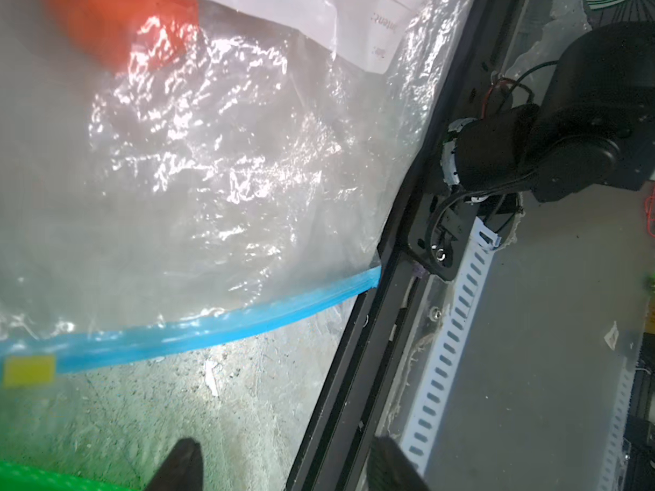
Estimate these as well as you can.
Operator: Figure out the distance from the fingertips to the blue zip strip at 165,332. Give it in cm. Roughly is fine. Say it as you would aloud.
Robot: Thirteen centimetres.
